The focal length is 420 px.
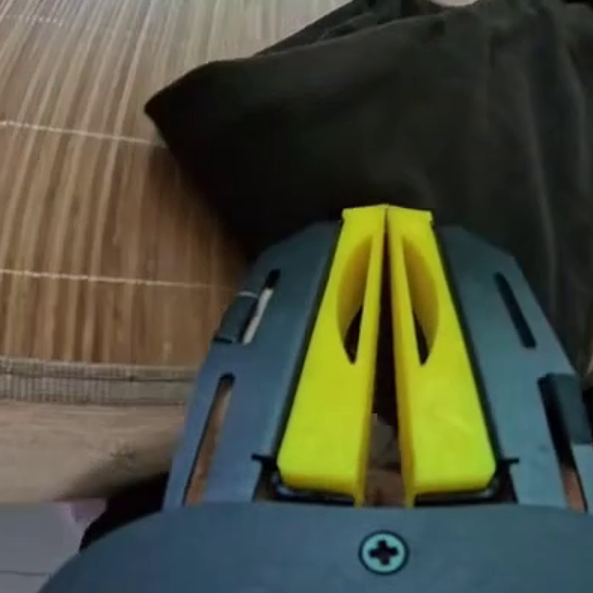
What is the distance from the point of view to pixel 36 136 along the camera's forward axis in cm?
20.6

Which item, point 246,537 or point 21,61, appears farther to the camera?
point 21,61

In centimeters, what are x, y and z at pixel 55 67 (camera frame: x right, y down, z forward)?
(-15.6, -13.0, 21.8)

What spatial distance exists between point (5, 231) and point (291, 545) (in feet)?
0.684

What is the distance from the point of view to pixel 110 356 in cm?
19.8

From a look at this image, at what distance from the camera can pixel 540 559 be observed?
47 millimetres

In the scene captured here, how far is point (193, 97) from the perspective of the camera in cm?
19.9

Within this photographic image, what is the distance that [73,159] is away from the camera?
8.35 inches

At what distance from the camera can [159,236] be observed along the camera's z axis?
222 mm

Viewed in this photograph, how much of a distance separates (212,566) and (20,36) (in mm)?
302

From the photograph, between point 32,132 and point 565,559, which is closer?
point 565,559

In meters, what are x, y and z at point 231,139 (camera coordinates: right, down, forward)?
(-0.035, -0.077, 0.205)

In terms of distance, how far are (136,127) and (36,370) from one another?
14.3cm

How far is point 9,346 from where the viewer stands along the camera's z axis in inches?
7.09

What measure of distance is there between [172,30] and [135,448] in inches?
10.44

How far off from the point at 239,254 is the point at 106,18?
18.9 cm

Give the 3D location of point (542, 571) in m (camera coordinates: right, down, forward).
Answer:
(0.031, 0.039, 0.046)

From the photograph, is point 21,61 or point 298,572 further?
point 21,61

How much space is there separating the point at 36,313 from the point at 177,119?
0.118 m

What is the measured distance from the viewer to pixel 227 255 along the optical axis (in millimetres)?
234

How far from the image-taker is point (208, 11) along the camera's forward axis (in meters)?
0.275
